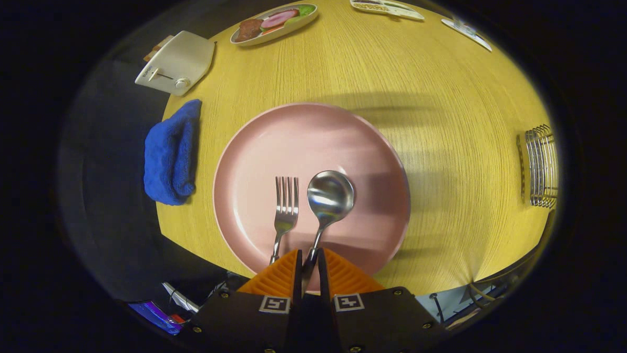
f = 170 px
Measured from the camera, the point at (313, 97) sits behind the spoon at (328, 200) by 0.9 in.
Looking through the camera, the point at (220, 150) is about 8.4 in away.
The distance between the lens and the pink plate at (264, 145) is 6.9 in.
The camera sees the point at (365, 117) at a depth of 6.0 in.
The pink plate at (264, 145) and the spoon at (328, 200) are 3.7 in apart.
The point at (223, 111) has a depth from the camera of 8.6 in.
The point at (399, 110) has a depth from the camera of 5.6 in.
